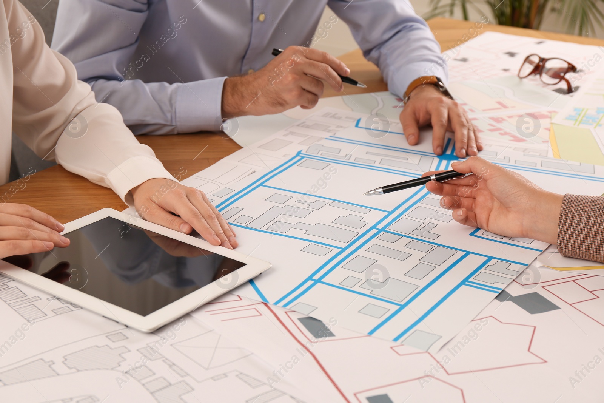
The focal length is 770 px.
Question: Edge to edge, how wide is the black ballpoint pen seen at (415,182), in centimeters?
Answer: Approx. 0.9 centimeters

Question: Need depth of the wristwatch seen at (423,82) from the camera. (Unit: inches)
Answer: Approx. 50.3 inches

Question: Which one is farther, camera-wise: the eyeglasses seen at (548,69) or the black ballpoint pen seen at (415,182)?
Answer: The eyeglasses

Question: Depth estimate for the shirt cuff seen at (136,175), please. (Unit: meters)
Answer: Approx. 0.962 meters

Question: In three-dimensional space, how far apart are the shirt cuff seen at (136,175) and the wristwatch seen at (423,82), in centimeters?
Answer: Approx. 54.4 centimeters

